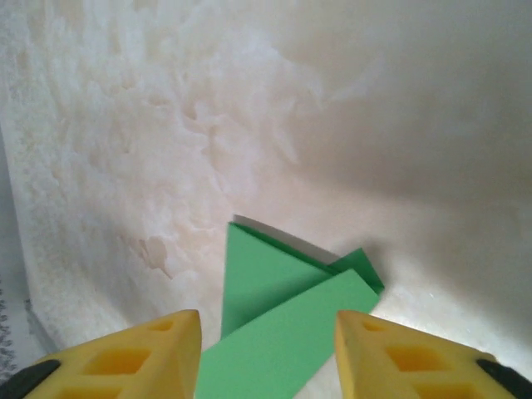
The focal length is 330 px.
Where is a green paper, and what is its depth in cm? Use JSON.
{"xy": [272, 355], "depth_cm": 13.6}
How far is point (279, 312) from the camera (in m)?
0.13
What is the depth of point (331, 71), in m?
0.11
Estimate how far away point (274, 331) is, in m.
0.13
